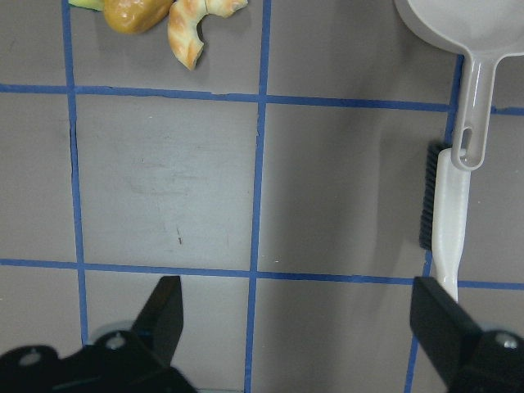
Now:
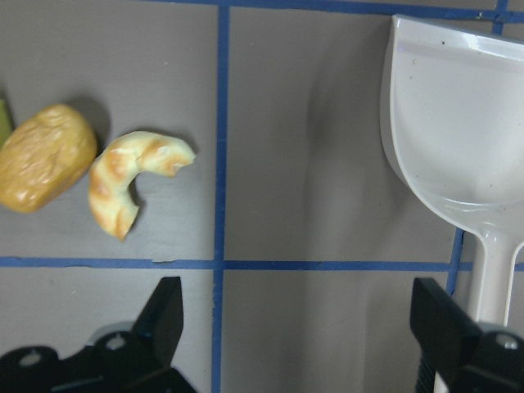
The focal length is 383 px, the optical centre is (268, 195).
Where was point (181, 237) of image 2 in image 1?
[234, 74]
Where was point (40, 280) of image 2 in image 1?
[126, 106]
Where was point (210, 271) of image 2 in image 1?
[256, 104]
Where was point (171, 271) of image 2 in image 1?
[225, 102]
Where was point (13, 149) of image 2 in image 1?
out of view
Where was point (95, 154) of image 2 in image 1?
out of view
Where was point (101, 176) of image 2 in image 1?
[179, 11]
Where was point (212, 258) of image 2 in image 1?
[257, 92]
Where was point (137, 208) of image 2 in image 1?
[202, 44]
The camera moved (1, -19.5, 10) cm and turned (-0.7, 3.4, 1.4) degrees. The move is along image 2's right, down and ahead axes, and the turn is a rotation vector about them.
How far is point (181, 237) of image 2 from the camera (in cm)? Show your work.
Same point in image 1: (234, 74)
Lens distortion: small
Without the rotation = (234, 74) rotated by (0.7, -3.4, -1.4) degrees = (208, 69)
Shift in y = 69 − 237 = -168 px
Pixels from centre = 69 − 195 = -126 px
Depth = (focal length × move down − pixels from centre × move ahead) ÷ shift = (383 × (-19.5) − (-126) × 10) ÷ (-168) = (-7468.5 − (-1260)) ÷ (-168) = -6208.5 ÷ (-168) = 37.0 cm
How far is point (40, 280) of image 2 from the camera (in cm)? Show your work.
Same point in image 1: (126, 106)
Lens distortion: small
Without the rotation = (126, 106) rotated by (0.7, -3.4, -1.4) degrees = (97, 103)
Shift in y = 103 − 280 = -177 px
Pixels from centre = 103 − 195 = -92 px
Depth = (focal length × move down − pixels from centre × move ahead) ÷ shift = (383 × (-19.5) − (-92) × 10) ÷ (-177) = (-7468.5 − (-920)) ÷ (-177) = -6548.5 ÷ (-177) = 37.0 cm
